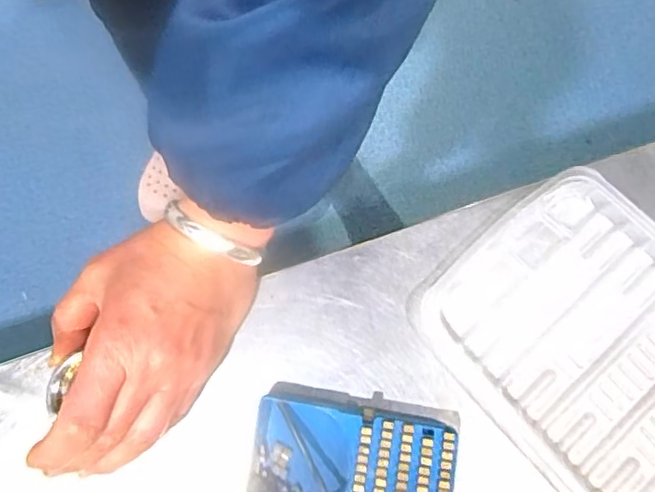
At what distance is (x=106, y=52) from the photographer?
3.837 feet

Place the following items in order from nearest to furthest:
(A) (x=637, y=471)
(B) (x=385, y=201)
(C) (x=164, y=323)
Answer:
1. (C) (x=164, y=323)
2. (A) (x=637, y=471)
3. (B) (x=385, y=201)

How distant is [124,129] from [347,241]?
0.507 meters

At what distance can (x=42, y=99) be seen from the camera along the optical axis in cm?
117.8

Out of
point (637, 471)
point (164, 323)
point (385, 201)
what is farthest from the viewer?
point (385, 201)

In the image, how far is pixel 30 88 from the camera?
118.0 centimetres

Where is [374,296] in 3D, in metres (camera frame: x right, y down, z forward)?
(0.028, 0.028, 0.341)

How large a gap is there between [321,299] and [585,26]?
110.2 centimetres

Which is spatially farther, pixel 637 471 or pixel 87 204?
pixel 87 204

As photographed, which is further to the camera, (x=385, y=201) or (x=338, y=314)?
(x=385, y=201)

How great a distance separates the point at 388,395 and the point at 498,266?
99 millimetres

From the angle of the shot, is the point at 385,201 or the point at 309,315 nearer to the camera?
the point at 309,315

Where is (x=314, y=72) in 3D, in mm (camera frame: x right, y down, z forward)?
(-5, -68, 217)

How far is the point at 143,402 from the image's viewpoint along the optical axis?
297 mm

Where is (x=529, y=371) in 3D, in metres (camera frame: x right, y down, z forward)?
(0.114, 0.069, 0.332)

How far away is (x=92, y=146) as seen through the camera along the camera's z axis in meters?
1.149

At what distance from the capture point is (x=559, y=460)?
1.030ft

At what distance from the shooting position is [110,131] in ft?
3.781

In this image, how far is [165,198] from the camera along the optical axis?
1.040 metres

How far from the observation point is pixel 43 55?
3.871 feet

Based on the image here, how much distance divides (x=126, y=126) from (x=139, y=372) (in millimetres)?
968

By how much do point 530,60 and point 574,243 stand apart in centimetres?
93.7

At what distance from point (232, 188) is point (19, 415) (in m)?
0.218
